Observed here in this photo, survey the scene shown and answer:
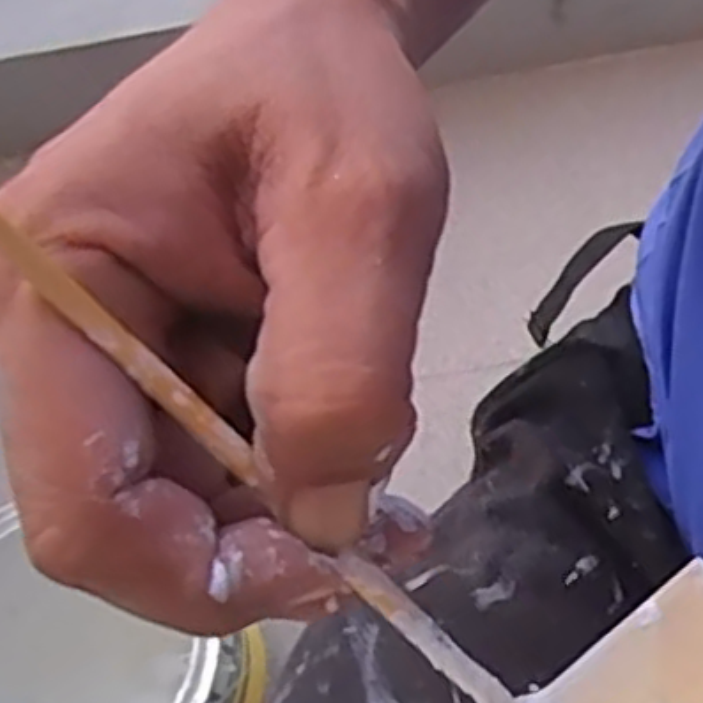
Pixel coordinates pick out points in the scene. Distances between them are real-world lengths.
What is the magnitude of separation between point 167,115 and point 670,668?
140 millimetres

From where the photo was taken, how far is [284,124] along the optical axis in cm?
16.9

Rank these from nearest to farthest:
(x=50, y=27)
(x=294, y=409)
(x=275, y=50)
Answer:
1. (x=294, y=409)
2. (x=275, y=50)
3. (x=50, y=27)

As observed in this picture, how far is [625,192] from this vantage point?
85.3cm

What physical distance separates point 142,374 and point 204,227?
25 mm

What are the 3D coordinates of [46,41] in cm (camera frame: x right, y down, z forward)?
(-23.0, -23.5, 82.2)

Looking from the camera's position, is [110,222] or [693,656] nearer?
[110,222]

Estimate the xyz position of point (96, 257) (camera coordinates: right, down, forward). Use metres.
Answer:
(-0.039, -0.014, 0.163)

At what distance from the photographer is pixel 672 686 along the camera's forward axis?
20.2 cm

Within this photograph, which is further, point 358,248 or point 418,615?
point 418,615

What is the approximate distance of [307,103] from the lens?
171 mm

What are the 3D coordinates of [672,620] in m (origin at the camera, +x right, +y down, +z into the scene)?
(0.064, 0.054, 0.205)

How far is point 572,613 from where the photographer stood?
12.39 inches

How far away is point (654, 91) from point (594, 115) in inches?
2.20

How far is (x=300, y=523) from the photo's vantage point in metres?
0.172

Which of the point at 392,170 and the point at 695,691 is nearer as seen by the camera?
the point at 392,170

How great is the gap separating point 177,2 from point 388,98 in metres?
0.698

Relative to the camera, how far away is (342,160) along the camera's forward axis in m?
0.166

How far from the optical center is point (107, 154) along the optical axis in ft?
0.547

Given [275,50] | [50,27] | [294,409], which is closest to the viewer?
[294,409]

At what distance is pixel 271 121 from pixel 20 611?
53.8 cm

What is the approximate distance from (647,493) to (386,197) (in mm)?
205

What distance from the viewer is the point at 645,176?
852mm
